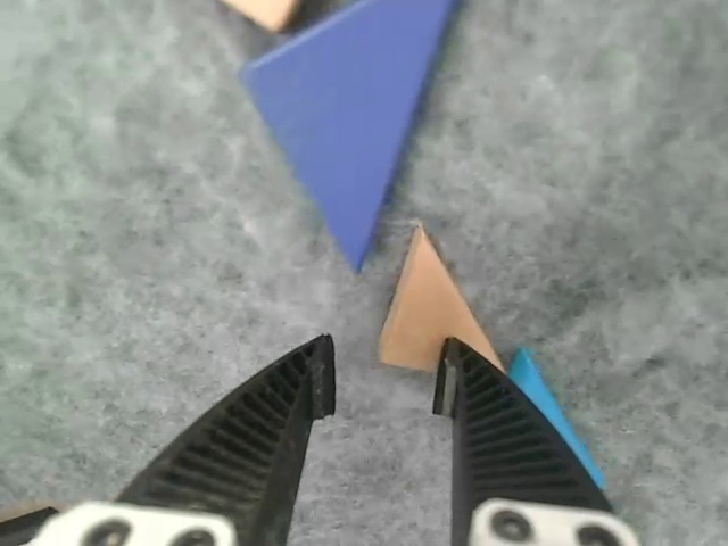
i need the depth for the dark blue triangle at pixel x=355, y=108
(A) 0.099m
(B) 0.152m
(A) 0.099m
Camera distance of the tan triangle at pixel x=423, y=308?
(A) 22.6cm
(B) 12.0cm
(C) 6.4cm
(B) 12.0cm
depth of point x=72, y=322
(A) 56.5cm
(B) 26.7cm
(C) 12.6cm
(C) 12.6cm
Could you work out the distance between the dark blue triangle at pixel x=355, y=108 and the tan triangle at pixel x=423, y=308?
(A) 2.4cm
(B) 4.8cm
(B) 4.8cm
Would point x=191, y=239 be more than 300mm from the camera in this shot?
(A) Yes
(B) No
(B) No
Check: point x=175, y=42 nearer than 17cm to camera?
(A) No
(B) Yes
(B) Yes
